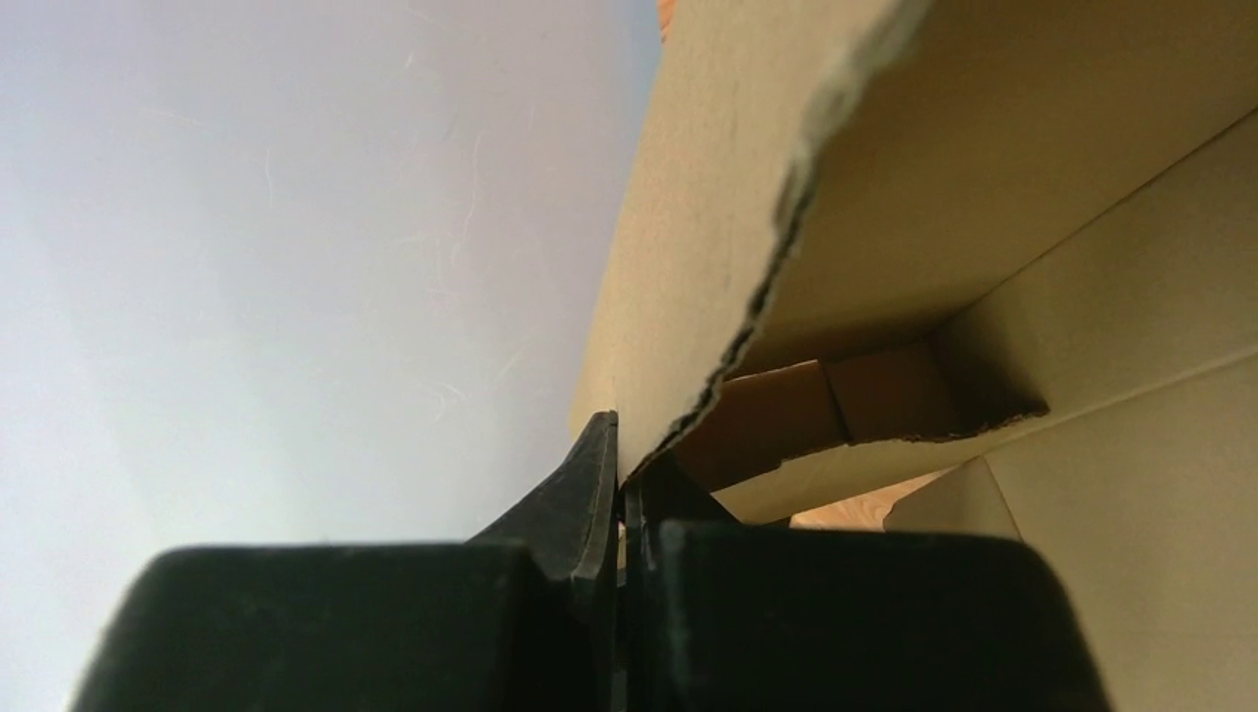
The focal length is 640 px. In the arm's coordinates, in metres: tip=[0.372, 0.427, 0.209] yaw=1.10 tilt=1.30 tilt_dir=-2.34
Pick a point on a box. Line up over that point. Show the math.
Box: at (941, 206)
Spot straight below the gripper: (1201, 310)
Offset right in the picture ≈ -0.031 m
Offset up in the picture ≈ 0.030 m
Picture right, in the arm's axes = (cos(yaw), sin(yaw)) = (cos(1.10), sin(1.10)) = (0.454, 0.891)
Picture up, in the arm's axes = (-sin(yaw), cos(yaw)) = (-0.891, 0.454)
Move = offset right · picture right + offset up · picture up = -0.031 · (0.454, 0.891) + 0.030 · (-0.891, 0.454) = (-0.041, -0.014) m
New position = tip + move = (0.372, 0.427) + (-0.041, -0.014) = (0.331, 0.413) m
Distance to move = √((-0.041)² + (-0.014)²) = 0.043 m
Lined up to begin with (within 0.02 m)? 0.043 ≥ 0.02, so no
